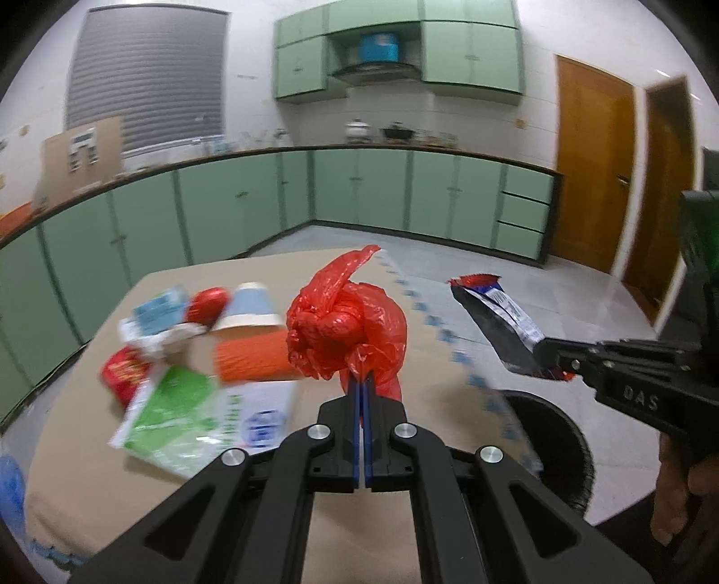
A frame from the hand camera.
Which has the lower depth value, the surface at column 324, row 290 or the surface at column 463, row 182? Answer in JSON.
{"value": "surface at column 324, row 290"}

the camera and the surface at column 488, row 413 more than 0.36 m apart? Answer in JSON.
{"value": false}

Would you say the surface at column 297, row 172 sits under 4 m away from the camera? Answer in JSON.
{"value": true}

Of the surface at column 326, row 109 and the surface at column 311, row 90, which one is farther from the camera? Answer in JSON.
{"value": "surface at column 326, row 109"}

